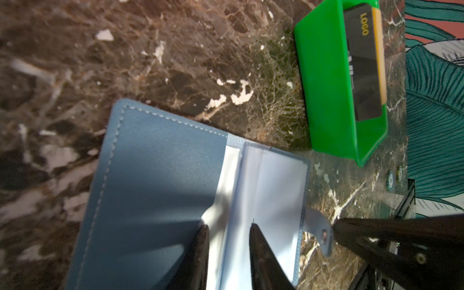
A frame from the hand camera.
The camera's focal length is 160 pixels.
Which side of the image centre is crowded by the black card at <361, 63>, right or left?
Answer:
Right
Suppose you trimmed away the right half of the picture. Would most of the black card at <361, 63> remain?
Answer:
No
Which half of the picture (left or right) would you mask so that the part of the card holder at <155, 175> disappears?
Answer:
Left
